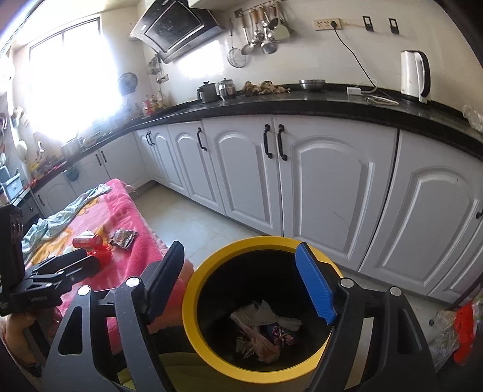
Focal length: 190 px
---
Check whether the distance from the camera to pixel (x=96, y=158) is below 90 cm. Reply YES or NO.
NO.

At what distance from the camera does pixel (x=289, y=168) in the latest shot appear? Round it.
63 cm.

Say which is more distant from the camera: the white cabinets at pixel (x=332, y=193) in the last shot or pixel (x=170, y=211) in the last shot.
Pixel (x=170, y=211) in the last shot.

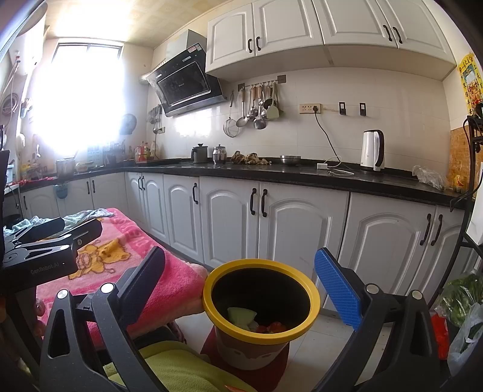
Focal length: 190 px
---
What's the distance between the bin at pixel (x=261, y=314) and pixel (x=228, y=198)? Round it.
60 cm.

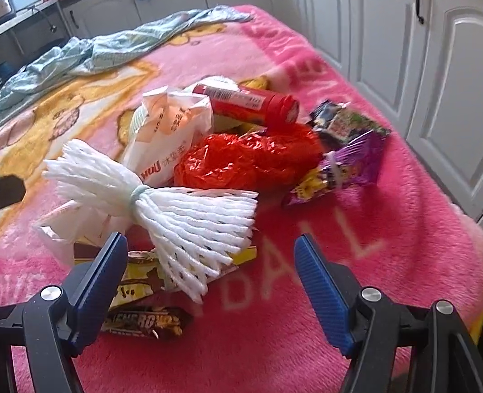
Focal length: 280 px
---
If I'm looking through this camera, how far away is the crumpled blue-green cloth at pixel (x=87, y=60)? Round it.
49 cm.

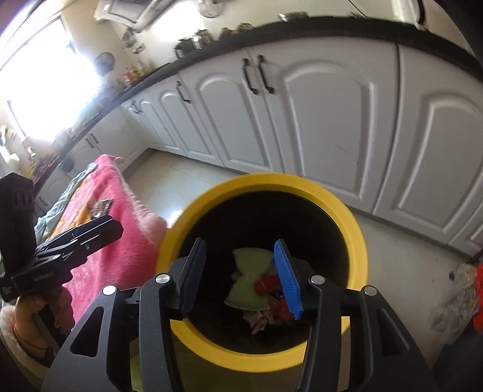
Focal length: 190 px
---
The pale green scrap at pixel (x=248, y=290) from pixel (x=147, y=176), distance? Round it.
155 cm.

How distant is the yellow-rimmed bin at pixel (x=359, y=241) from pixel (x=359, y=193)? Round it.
47 cm.

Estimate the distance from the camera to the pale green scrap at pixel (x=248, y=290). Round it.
33 cm.

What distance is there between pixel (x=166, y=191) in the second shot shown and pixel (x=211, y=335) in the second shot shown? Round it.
104 cm.

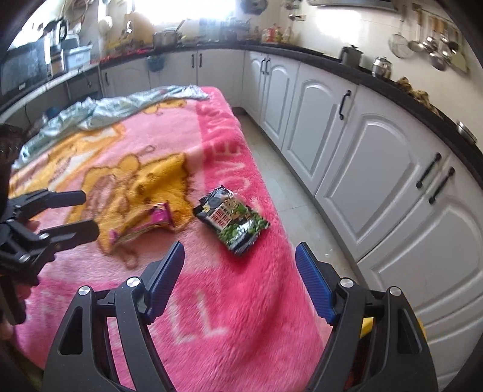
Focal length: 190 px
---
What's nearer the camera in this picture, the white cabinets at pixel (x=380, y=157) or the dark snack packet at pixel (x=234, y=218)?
The dark snack packet.

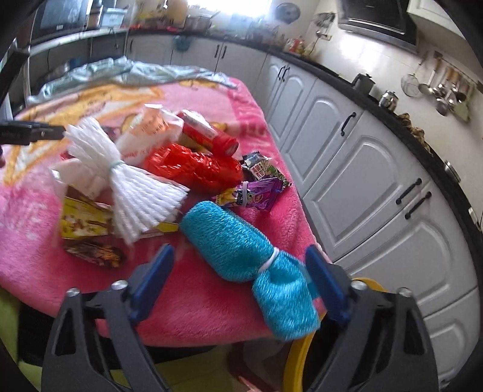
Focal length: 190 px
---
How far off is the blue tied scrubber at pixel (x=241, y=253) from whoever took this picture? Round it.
14 cm.

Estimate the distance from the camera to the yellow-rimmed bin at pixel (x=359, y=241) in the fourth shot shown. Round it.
19 cm.

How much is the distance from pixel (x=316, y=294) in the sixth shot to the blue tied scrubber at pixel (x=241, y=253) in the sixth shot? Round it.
7 cm.

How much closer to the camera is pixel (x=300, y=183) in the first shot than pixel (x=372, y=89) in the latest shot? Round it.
30 cm.

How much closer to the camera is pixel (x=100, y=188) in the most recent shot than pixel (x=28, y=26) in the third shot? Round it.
95 cm.

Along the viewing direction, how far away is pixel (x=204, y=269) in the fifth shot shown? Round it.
17 cm.

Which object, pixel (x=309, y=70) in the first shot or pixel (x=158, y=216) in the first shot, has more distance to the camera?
Pixel (x=158, y=216) in the first shot.

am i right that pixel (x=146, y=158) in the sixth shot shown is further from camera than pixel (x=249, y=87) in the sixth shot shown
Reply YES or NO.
NO.

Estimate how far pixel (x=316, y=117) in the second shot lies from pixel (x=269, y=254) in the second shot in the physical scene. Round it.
94 cm.

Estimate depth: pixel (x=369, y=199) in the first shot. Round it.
47 cm.

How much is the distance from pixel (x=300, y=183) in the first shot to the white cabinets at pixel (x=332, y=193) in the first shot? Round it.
12 cm.

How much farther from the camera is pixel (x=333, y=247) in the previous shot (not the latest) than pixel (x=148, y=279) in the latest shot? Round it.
73 cm.

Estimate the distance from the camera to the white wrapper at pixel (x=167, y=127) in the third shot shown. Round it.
20 cm.

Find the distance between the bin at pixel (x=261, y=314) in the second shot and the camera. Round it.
49 cm.

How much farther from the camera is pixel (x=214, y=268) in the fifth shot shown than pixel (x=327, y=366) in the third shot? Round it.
3 cm.

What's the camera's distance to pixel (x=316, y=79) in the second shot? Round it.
103 cm.

